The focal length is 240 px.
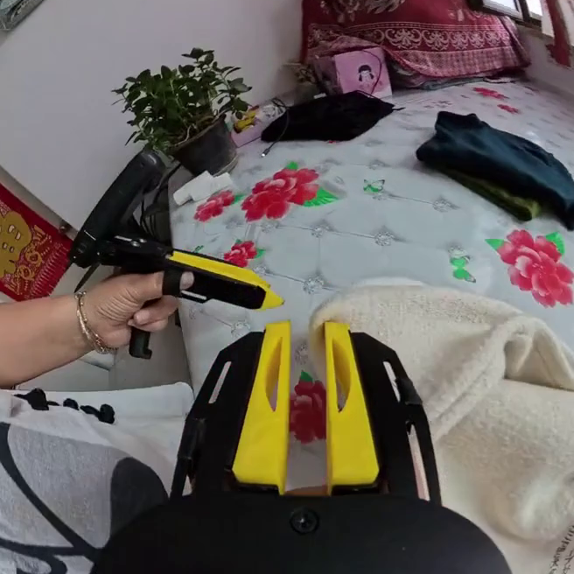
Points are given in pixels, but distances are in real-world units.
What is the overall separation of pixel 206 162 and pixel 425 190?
595 millimetres

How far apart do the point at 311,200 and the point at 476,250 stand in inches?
12.48

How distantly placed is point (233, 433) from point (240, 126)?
1070 millimetres

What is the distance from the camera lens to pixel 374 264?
0.350 meters

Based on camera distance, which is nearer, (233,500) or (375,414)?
(233,500)

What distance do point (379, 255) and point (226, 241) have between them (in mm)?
317

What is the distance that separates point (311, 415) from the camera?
10.28 inches

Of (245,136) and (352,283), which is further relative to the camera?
(245,136)

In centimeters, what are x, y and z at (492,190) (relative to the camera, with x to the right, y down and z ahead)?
(34.7, -18.6, 32.5)

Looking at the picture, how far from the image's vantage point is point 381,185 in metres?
0.443

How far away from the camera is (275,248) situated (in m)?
0.447

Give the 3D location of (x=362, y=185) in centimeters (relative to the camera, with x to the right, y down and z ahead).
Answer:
(14.6, -20.4, 46.1)

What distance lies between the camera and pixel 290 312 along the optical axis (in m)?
0.357

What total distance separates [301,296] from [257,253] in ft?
0.463

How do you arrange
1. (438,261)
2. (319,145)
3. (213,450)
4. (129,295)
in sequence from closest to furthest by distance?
(213,450) → (129,295) → (438,261) → (319,145)

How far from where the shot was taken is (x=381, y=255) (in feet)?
1.163

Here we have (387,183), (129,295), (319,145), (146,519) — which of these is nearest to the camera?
(146,519)

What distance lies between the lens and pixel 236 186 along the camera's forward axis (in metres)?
0.651

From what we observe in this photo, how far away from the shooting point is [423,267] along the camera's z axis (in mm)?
318

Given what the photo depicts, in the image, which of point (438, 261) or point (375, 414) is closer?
point (375, 414)

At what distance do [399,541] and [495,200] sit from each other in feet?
1.629

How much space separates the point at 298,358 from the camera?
0.307m

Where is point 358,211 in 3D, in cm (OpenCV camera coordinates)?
(12.5, -13.8, 42.4)
